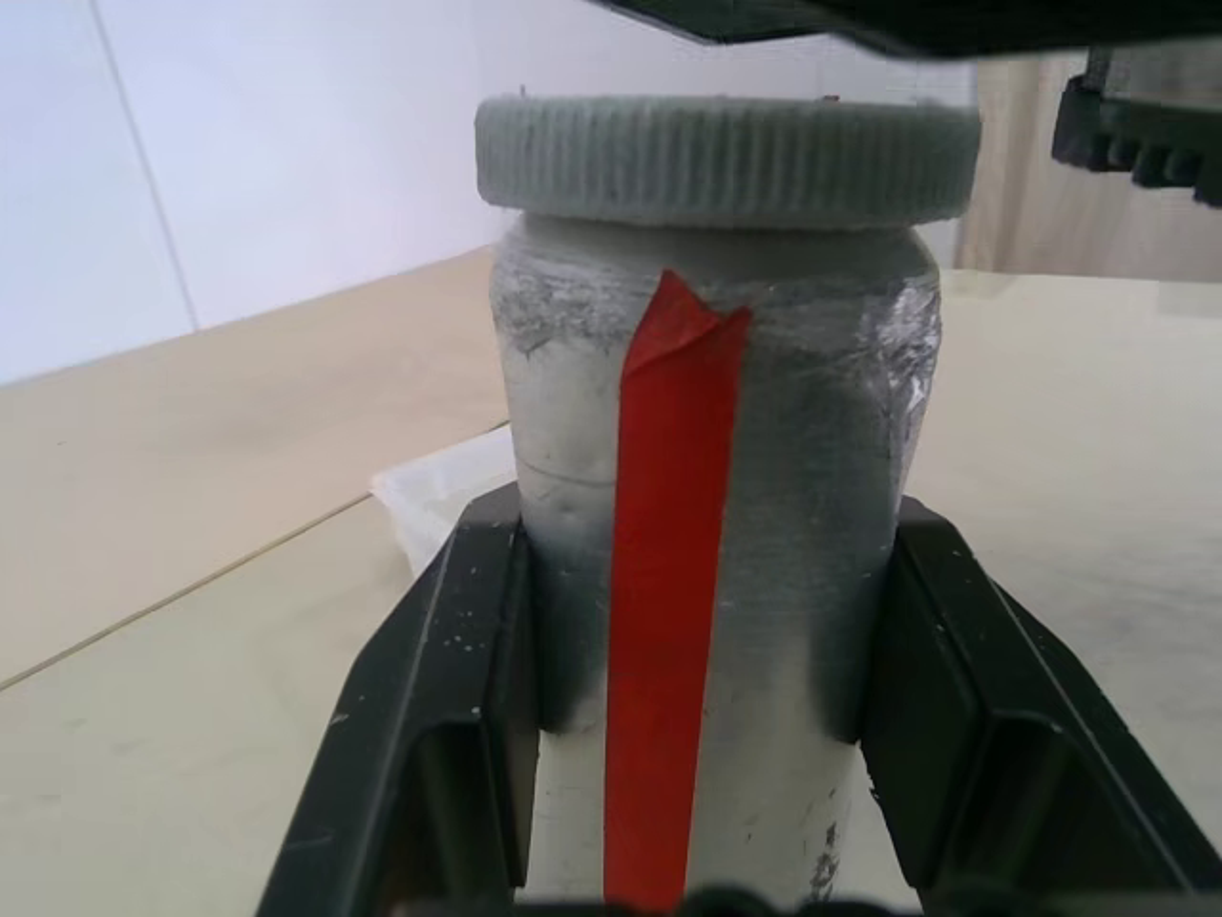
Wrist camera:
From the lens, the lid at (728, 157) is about 5.8 centimeters away.
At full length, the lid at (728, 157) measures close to 4.4 centimeters.
